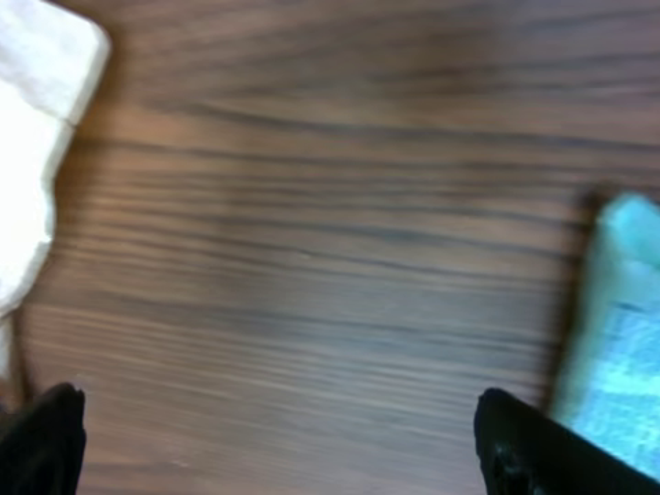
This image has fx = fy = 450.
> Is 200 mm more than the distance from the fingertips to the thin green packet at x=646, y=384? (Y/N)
Y
